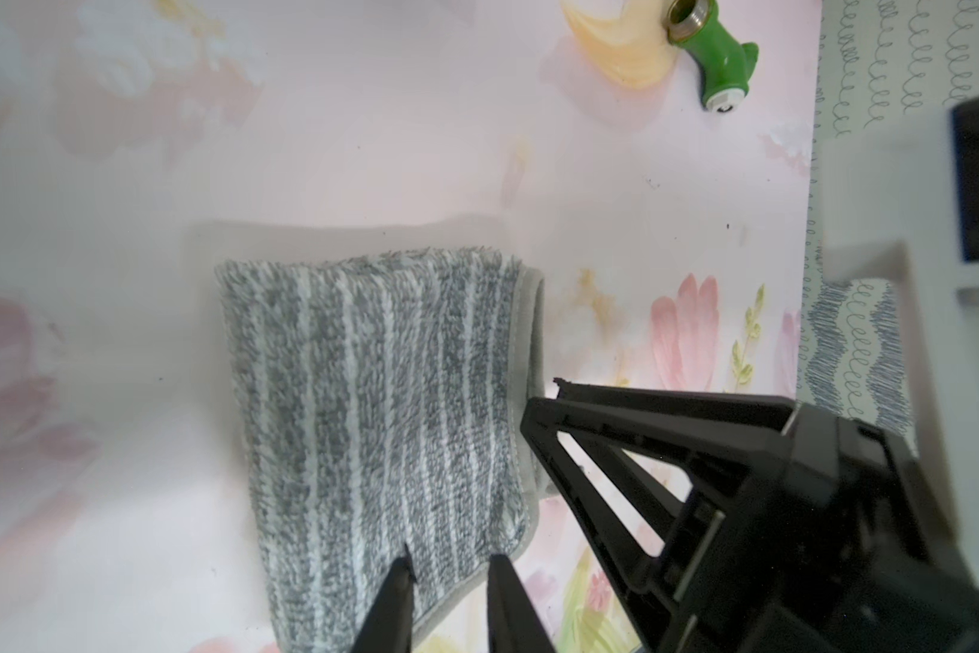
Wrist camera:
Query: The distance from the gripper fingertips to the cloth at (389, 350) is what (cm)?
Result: approx. 7.0cm
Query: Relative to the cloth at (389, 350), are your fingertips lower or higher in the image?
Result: lower
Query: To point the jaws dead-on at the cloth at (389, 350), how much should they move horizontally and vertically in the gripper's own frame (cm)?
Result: 2.2cm left, then 2.6cm up
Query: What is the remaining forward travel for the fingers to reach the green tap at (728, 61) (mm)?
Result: approx. 255mm
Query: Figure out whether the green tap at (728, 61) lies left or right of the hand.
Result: right
